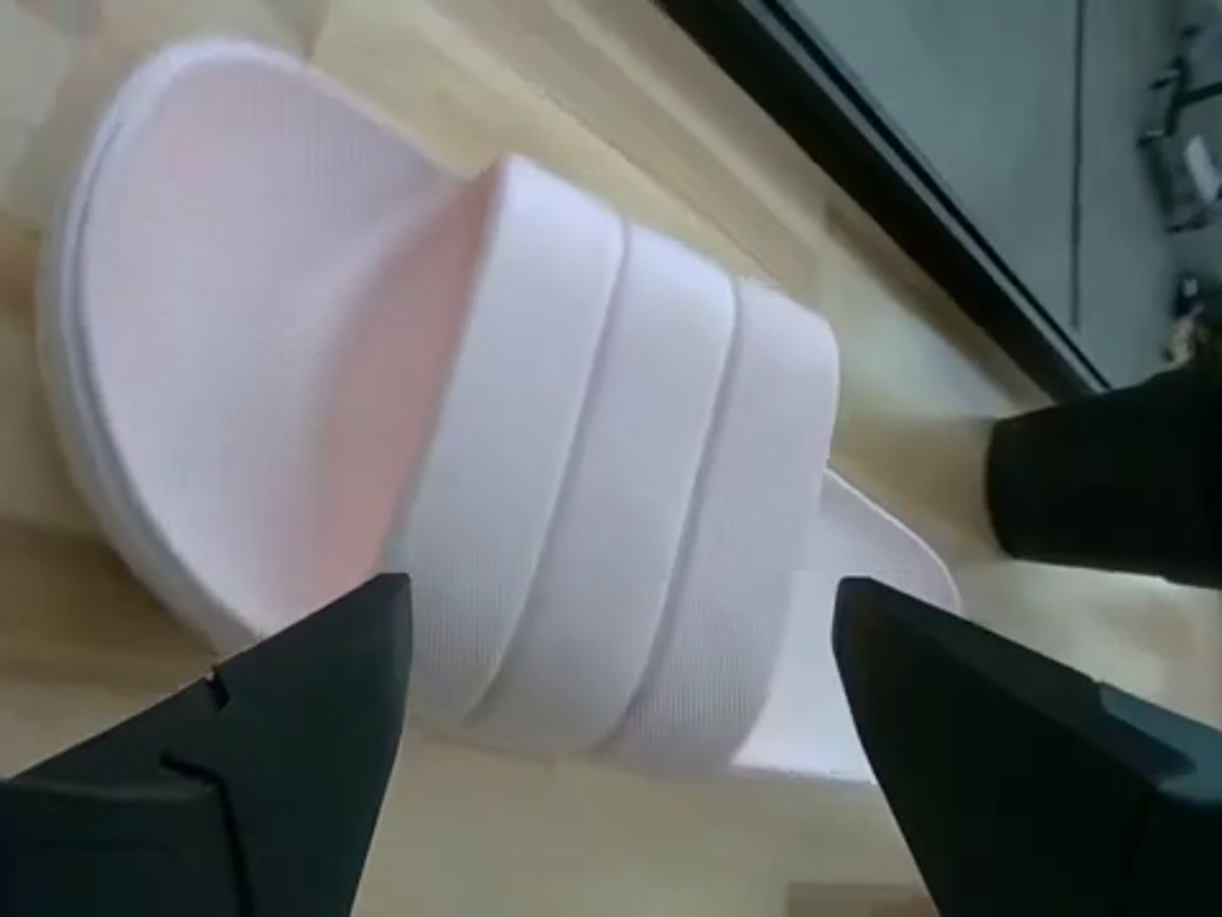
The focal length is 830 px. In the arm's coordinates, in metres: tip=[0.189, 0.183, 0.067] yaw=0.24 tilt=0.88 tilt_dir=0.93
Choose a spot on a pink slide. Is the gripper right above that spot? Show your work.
Pink slide: pixel (469, 520)
Spot straight below the gripper: (521, 610)
Error right in the picture ≈ -0.009 m
Error up in the picture ≈ 0.014 m
Picture right, in the arm's axes = (cos(yaw), sin(yaw)) = (cos(0.24), sin(0.24)) = (0.971, 0.238)
Picture up, in the arm's axes = (-sin(yaw), cos(yaw)) = (-0.238, 0.971)
Move = error right * picture right + error up * picture up = -0.009 * (0.971, 0.238) + 0.014 * (-0.238, 0.971) = (-0.012, 0.011) m
Goal = tip + move = (0.189, 0.183) + (-0.012, 0.011) = (0.177, 0.194) m
Distance to move = sqrt((-0.012)^2 + 0.011^2) = 0.016 m
Lined up (within 0.02 m)? 0.016 < 0.02, so yes
